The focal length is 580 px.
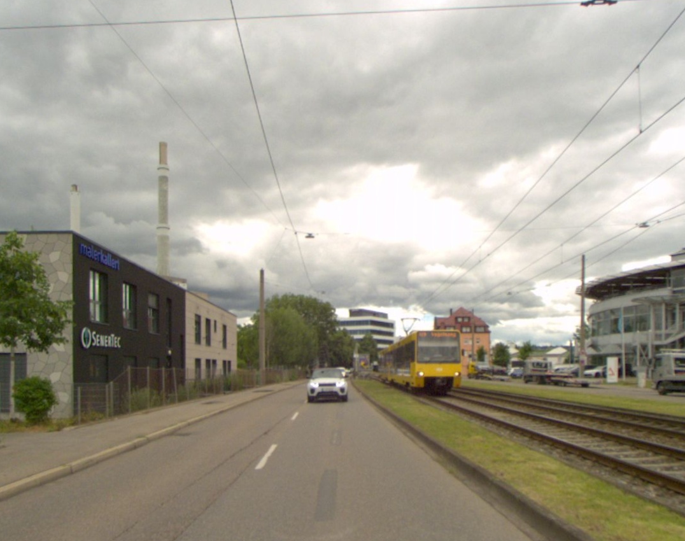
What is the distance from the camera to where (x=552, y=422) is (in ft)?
49.6

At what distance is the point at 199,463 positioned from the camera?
33.7ft

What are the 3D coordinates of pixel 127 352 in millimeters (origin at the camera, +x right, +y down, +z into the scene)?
(-11084, 4259, 29207)

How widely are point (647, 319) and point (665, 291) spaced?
565 cm

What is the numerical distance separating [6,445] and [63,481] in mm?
3489

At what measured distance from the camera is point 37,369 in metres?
23.2

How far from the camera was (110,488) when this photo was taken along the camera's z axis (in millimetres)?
8079

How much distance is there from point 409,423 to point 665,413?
8.30 meters

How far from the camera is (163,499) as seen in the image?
7.13 meters

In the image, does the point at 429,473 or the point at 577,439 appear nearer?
the point at 429,473

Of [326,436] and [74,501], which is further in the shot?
[326,436]

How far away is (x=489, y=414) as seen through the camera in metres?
18.1

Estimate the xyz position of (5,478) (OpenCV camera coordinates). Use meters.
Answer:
(-5.15, 3.14, 8.24)

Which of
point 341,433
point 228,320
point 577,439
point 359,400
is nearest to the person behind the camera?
point 577,439

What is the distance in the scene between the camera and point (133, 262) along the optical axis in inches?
1207

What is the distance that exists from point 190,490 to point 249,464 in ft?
7.18

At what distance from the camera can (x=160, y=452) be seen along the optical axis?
11.9m

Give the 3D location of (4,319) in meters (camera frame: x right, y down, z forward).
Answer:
(-9.00, 1.33, 15.16)

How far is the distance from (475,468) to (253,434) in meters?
8.31

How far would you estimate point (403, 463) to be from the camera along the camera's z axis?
9.14 meters

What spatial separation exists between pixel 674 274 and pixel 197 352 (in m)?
52.9

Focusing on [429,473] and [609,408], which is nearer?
[429,473]

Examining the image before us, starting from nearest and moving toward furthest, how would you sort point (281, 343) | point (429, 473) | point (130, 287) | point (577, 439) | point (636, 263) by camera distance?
1. point (429, 473)
2. point (577, 439)
3. point (130, 287)
4. point (636, 263)
5. point (281, 343)
